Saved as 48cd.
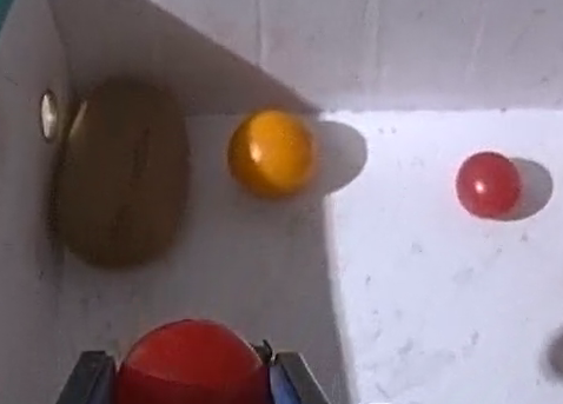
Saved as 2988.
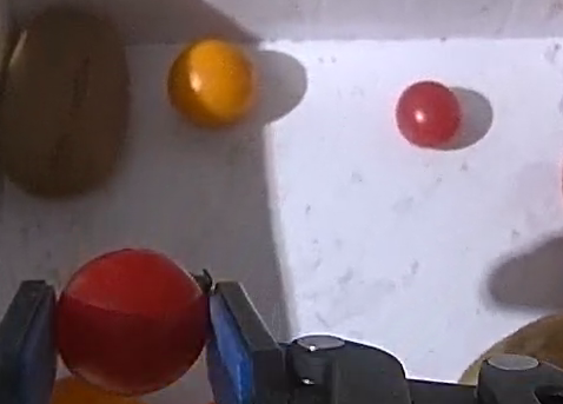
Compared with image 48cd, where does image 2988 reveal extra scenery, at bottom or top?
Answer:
bottom
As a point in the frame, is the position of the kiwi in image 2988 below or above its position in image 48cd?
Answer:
above
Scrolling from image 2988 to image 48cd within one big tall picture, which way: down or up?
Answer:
up
